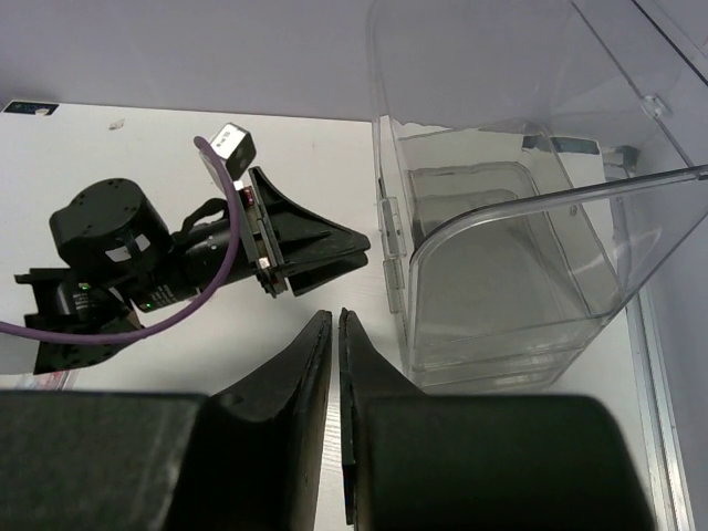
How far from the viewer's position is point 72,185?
71.4 cm

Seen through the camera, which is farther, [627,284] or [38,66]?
[38,66]

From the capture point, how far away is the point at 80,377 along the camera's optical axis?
0.53m

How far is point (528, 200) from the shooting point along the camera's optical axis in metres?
0.21

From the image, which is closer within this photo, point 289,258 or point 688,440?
point 289,258

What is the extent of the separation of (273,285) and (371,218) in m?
0.27

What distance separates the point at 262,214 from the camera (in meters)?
0.37

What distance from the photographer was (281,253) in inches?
14.54

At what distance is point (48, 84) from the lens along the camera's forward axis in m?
0.82

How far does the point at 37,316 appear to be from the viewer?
1.064 feet

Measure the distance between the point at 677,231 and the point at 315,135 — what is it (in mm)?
588

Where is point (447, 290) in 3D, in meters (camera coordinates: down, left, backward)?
(0.011, -0.057, -0.263)

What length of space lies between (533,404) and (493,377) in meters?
0.41

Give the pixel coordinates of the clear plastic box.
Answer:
(498, 267)

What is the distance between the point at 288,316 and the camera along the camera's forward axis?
54.7 cm

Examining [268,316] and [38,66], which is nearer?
[268,316]

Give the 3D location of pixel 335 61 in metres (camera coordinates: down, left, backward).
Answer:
(-0.325, 0.028, -0.664)

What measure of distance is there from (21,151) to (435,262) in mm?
871
